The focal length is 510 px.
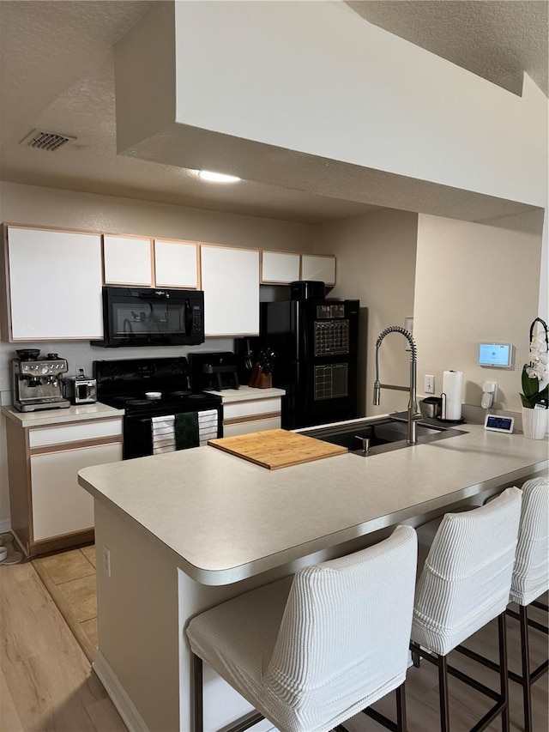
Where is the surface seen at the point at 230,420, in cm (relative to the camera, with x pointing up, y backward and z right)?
(-42, -392, -34)

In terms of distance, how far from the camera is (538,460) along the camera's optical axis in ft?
7.11

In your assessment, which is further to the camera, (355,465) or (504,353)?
(504,353)

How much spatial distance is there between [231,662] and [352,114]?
1.73 meters

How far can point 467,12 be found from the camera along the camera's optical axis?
72.6 inches

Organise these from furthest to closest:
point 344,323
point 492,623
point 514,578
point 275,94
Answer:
point 344,323, point 492,623, point 514,578, point 275,94

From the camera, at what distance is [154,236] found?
406cm

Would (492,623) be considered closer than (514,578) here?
No

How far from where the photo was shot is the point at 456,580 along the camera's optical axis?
148cm

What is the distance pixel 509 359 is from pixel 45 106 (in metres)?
2.52

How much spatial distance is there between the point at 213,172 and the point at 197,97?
1.52 ft

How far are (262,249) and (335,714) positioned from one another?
3830mm

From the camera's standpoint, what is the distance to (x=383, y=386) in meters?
2.50

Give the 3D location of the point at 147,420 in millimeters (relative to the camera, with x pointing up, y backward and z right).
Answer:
(-369, -3426, -856)

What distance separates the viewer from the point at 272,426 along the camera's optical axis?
4195mm

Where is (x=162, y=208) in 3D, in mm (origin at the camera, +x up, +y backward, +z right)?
(1262, -4078, -895)

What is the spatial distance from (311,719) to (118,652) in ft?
3.38

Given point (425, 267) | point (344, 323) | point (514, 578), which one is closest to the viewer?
point (514, 578)

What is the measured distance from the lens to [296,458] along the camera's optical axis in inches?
81.6

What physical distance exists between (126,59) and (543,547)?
7.16 ft

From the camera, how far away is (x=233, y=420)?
394 centimetres

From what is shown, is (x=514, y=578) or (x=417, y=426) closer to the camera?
(x=514, y=578)

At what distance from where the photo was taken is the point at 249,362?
447cm
